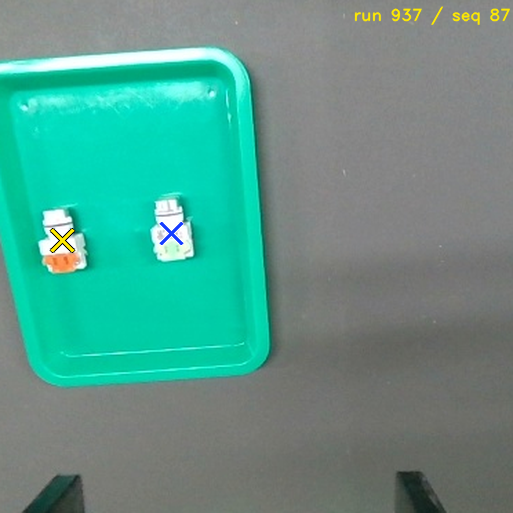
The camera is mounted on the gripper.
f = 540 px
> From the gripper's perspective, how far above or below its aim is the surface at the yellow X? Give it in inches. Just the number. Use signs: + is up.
4
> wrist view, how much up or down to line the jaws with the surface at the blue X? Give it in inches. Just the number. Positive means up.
4
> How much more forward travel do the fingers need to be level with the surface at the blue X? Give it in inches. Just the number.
15
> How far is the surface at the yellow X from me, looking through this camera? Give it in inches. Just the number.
21
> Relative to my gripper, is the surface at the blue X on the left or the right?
left
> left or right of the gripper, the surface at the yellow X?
left
